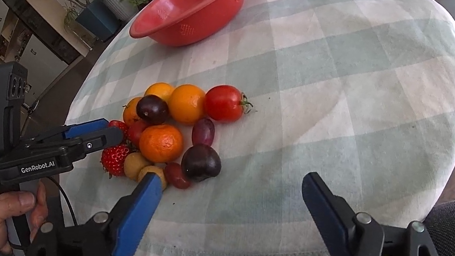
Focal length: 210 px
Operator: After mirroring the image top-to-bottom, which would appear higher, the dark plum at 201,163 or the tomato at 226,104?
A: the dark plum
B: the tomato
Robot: A: the dark plum
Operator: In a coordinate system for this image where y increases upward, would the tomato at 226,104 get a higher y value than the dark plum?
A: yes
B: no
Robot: A: yes
